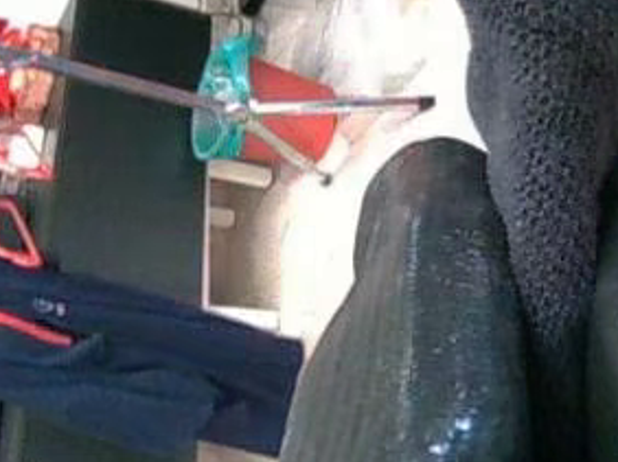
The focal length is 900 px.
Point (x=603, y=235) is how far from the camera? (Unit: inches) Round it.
about 3in
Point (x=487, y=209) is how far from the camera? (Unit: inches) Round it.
about 3in
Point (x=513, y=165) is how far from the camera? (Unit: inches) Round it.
about 3in
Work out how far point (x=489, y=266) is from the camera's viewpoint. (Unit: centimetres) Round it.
about 6cm
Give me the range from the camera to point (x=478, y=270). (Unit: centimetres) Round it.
about 6cm
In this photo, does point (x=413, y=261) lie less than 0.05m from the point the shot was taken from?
no
